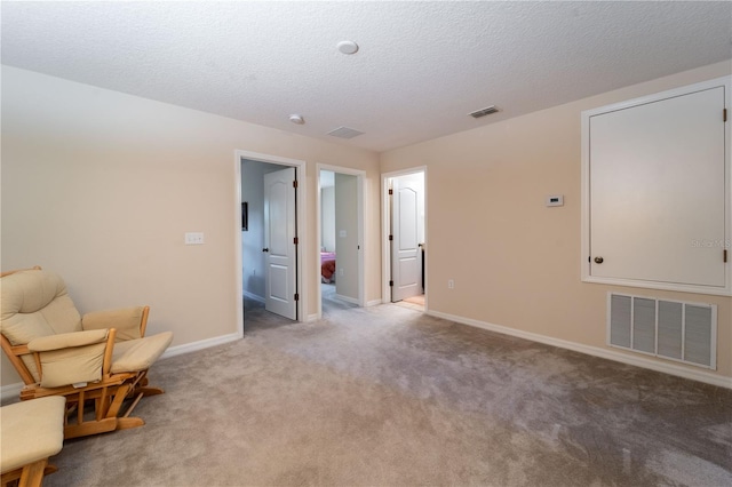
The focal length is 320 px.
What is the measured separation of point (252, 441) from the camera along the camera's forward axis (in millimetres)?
1890

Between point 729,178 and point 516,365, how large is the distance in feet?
7.11

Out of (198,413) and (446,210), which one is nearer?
(198,413)

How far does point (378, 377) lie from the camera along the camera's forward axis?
8.81 feet

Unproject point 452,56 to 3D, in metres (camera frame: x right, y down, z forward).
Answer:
(0.63, -1.36, 2.32)

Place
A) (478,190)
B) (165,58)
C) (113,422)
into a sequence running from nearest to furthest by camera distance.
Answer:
1. (113,422)
2. (165,58)
3. (478,190)

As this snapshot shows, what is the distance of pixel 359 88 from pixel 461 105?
1095 mm

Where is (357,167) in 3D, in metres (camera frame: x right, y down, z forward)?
(-0.13, -1.16, 4.87)

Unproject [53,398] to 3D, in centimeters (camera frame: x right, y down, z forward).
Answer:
(-155, 77, 158)

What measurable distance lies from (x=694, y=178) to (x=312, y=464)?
3.48 meters

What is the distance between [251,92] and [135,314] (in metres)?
2.10

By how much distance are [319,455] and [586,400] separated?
6.31ft

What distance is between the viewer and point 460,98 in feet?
10.0

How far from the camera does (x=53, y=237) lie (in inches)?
103

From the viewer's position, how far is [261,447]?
184 centimetres

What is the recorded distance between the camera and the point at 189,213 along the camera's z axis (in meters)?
3.29

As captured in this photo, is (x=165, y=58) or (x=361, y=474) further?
(x=165, y=58)

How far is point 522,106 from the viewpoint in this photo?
3258 mm

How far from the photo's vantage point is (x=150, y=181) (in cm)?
305

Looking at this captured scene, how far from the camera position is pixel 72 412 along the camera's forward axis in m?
2.18

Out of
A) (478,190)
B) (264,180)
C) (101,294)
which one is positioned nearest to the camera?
(101,294)

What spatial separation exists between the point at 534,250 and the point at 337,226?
3106mm

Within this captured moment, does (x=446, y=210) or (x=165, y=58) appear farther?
(x=446, y=210)
